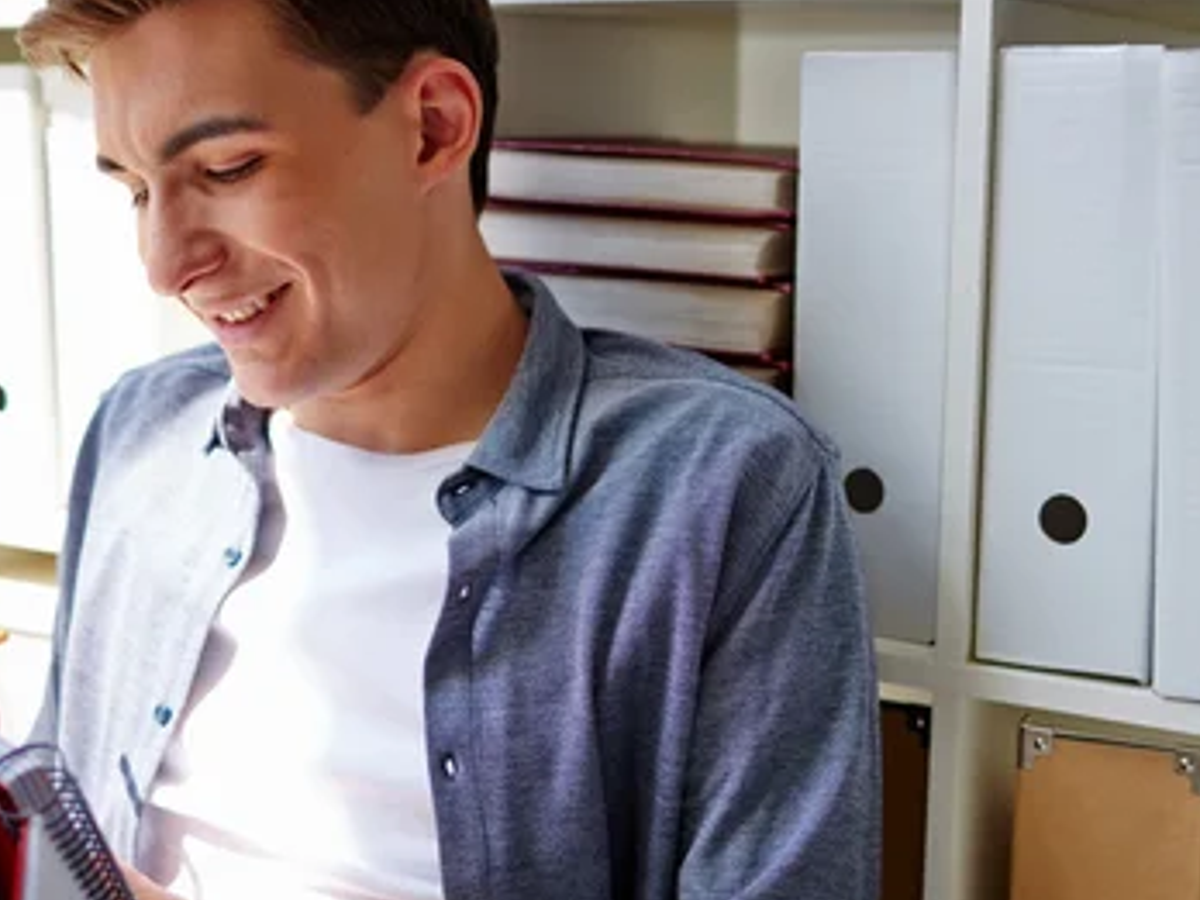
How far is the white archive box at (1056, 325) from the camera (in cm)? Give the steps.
Edges: (1072, 47), (1064, 674)
True span ≈ 36.9 cm
Span in pixels = √((1072 - 1064)² + (674 - 47)²) = 627 px
Focal length ≈ 1940 px
Depth = focal length × true span / span in pixels = 1940 × 36.9 / 627 = 114.2 cm
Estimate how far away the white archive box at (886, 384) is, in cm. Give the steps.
Edges: (897, 51), (878, 636)
True span ≈ 36.5 cm
Span in pixels = √((897 - 878)² + (636 - 51)²) = 585 px
Depth = focal length × true span / span in pixels = 1940 × 36.5 / 585 = 121.0 cm
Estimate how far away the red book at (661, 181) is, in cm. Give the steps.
Edges: (491, 165), (795, 187)
True span ≈ 20.6 cm
Span in pixels = √((795 - 491)² + (187 - 165)²) = 305 px
Depth = focal length × true span / span in pixels = 1940 × 20.6 / 305 = 131.0 cm
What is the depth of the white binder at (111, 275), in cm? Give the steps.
Edges: (42, 71), (64, 476)
True span ≈ 31.9 cm
Span in pixels = √((64 - 42)² + (476 - 71)²) = 406 px
Depth = focal length × true span / span in pixels = 1940 × 31.9 / 406 = 152.4 cm
